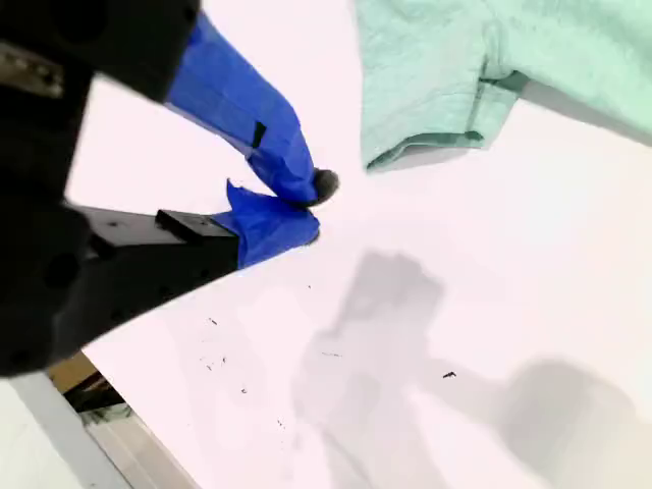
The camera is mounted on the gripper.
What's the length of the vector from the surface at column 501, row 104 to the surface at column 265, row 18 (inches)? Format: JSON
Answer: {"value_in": 4.6}
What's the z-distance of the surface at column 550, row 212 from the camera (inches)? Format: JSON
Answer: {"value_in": 5.0}
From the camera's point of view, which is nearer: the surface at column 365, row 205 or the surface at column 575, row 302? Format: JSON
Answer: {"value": "surface at column 575, row 302"}
